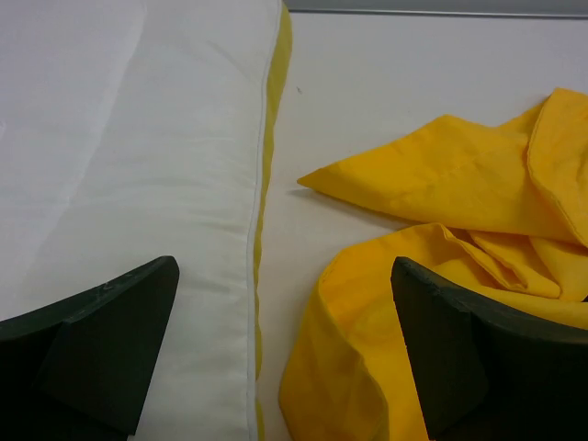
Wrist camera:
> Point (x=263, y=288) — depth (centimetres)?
23.4 cm
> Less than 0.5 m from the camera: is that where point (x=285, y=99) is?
Yes
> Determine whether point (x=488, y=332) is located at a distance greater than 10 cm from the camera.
No
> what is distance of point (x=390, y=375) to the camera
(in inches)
7.5 in
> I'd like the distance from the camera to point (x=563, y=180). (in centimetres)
25.1 cm
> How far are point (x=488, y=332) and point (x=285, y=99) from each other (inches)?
12.2 in
